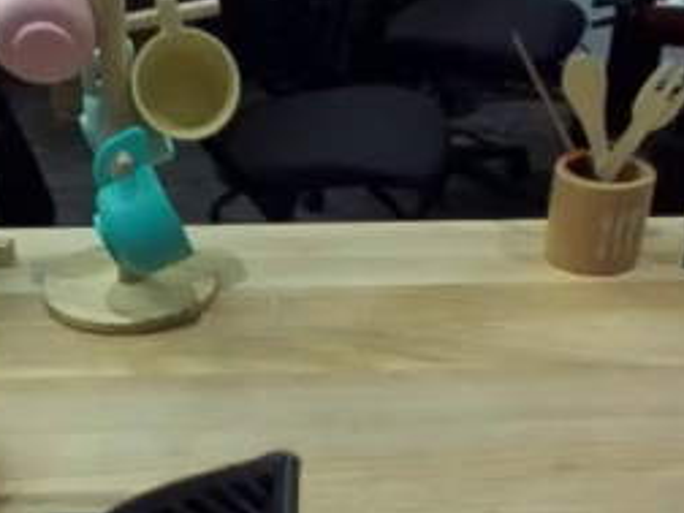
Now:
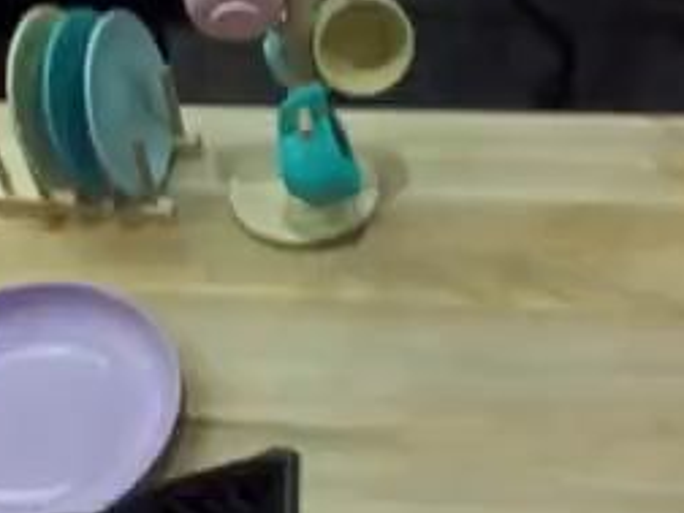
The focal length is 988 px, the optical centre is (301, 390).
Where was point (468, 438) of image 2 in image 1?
[336, 490]
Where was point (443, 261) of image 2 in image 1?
[291, 335]
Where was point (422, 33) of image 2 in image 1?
hidden
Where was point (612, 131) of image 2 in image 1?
[455, 229]
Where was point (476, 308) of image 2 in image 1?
[332, 372]
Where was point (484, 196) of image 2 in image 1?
[330, 281]
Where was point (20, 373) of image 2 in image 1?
out of view
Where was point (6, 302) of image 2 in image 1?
out of view
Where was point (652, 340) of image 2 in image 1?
[533, 389]
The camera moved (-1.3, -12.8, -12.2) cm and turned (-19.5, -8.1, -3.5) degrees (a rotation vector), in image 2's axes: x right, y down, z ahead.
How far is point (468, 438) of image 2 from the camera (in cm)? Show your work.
Same point in image 1: (336, 490)
Lens distortion: small
Corrected for the turn = (336, 490) rotated by (19.5, 8.1, 3.5) degrees = (486, 154)
Parallax in y = 154 - 438 = -284 px
Pixels from centre = 154 - 390 = -236 px
Depth = (focal length * move down - pixels from centre * move ahead) / parallax = (988 * (-12.8) - (-236) * (-12.2)) / (-284) = (-12646.4 - 2879.2) / (-284) = -15525.6 / (-284) = 54.7 cm
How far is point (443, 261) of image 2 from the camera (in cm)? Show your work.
Same point in image 1: (291, 335)
Lens distortion: small
Corrected for the turn = (291, 335) rotated by (19.5, 8.1, 3.5) degrees = (453, -22)
Parallax in y = -22 - 261 = -283 px
Pixels from centre = -22 - 390 = -412 px
Depth = (focal length * move down - pixels from centre * move ahead) / parallax = (988 * (-12.8) - (-412) * (-12.2)) / (-283) = (-12646.4 - 5026.4) / (-283) = -17672.8 / (-283) = 62.4 cm
